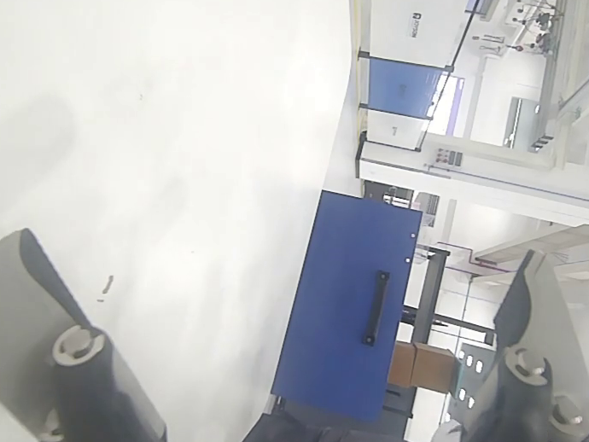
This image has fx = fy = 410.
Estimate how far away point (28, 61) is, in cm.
10.9
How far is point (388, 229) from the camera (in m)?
0.79
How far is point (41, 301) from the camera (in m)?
0.09
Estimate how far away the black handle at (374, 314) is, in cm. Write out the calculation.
Physical span ≈ 14.1 cm
Opposite edges: (368, 345), (384, 270)
Apparent span = √((384 - 368)² + (345 - 270)²) = 77 px
Distance = focal length × physical span / apparent span = 410 × 14.1 / 77 = 75.1 cm
